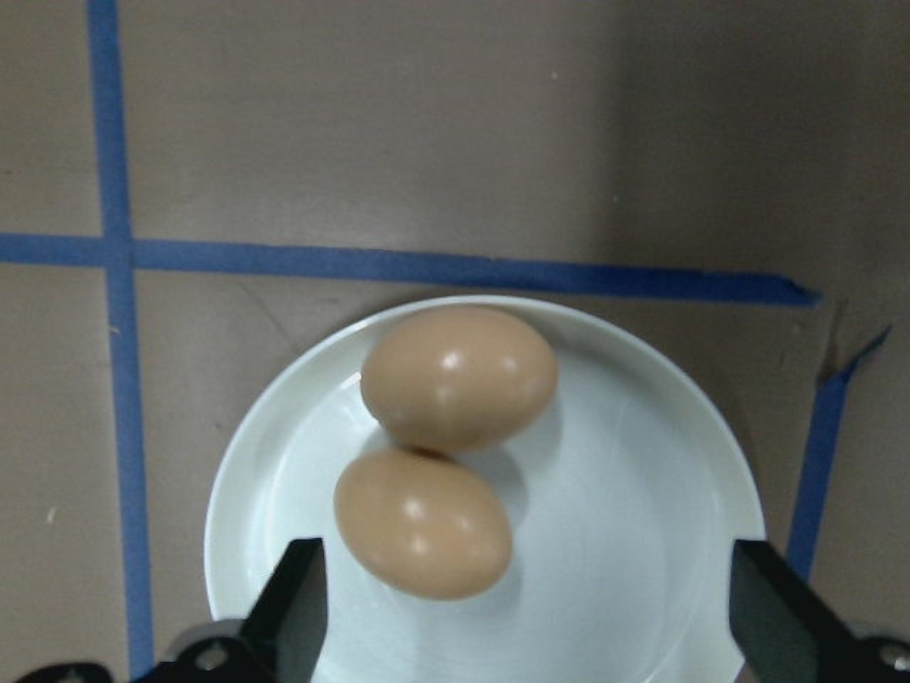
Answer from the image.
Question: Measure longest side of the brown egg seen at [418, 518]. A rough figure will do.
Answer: 6 centimetres

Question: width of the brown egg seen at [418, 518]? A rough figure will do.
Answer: 4 centimetres

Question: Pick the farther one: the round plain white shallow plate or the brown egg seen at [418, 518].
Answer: the round plain white shallow plate

